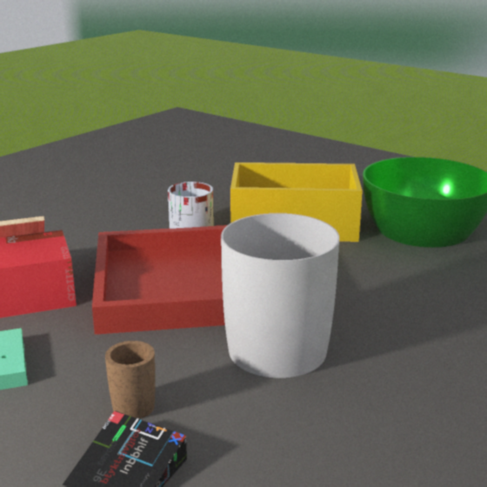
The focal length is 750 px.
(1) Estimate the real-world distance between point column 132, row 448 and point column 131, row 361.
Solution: 7 cm
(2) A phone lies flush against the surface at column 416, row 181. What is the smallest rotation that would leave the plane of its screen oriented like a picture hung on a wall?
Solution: 16 deg
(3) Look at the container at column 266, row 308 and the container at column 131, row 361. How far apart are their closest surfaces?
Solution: 7 cm
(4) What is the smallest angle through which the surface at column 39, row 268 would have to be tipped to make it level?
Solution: 89 deg
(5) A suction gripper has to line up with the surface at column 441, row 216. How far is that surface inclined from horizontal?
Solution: 79 deg
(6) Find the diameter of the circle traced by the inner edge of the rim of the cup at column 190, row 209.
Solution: 4 cm
